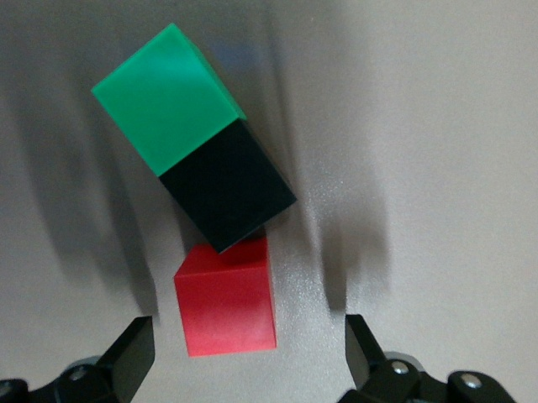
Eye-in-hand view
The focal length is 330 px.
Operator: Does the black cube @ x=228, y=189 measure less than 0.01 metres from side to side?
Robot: no
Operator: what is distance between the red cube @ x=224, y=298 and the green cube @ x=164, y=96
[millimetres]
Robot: Just about 72 millimetres.
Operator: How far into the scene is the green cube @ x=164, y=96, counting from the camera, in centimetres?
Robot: Roughly 10.2 centimetres.
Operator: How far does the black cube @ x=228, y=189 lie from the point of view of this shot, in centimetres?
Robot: Around 10.8 centimetres.
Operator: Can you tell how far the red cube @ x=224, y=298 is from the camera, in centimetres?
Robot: 11.7 centimetres.
